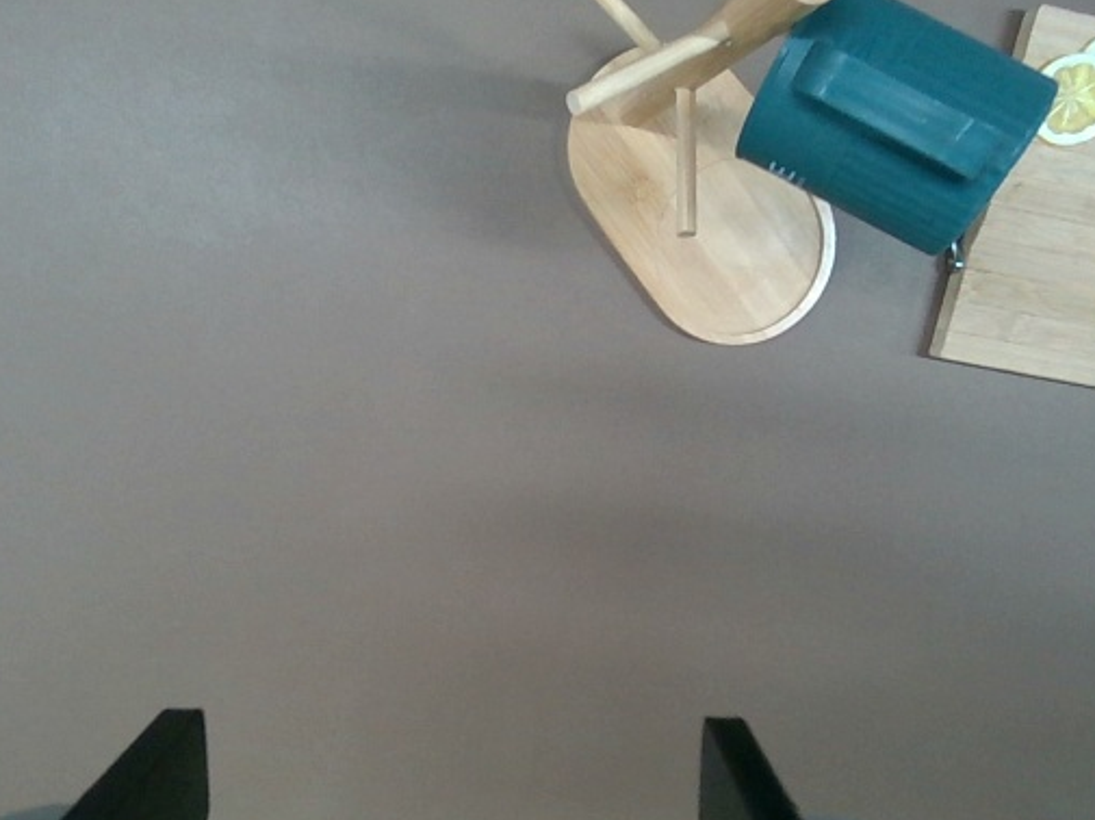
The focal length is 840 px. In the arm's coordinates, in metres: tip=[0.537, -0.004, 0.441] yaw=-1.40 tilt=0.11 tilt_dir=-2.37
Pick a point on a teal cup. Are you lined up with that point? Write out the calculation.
Teal cup: at (887, 113)
Going straight down, the gripper lands at: (452, 422)
Offset right in the image ≈ 0.159 m
Offset up in the image ≈ 0.152 m
Image right, in the arm's axes = (cos(yaw), sin(yaw)) = (cos(-1.40), sin(-1.40)) = (0.170, -0.985)
Image up, in the arm's axes = (-sin(yaw), cos(yaw)) = (0.985, 0.170)
Move = offset right × image right + offset up × image up = 0.159 × (0.170, -0.985) + 0.152 × (0.985, 0.170) = (0.177, -0.131) m
Goal = tip + move = (0.537, -0.004) + (0.177, -0.131) = (0.714, -0.135) m
Distance to move = √(0.177² + (-0.131)²) = 0.220 m
Lined up (within 0.02 m)? 0.220 ≥ 0.02, so no
